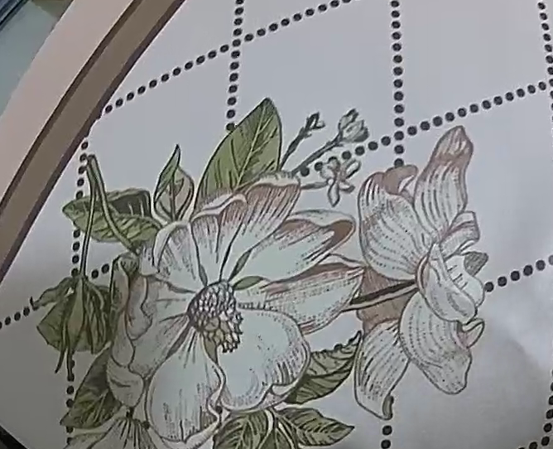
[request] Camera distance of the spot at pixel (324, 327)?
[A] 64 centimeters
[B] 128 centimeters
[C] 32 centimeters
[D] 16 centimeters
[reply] [D]
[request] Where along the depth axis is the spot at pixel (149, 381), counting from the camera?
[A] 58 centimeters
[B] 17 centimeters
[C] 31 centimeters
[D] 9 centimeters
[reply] [B]
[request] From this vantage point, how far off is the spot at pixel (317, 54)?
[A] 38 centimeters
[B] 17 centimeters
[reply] [B]
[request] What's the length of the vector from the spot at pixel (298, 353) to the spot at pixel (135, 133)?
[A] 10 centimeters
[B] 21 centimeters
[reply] [A]
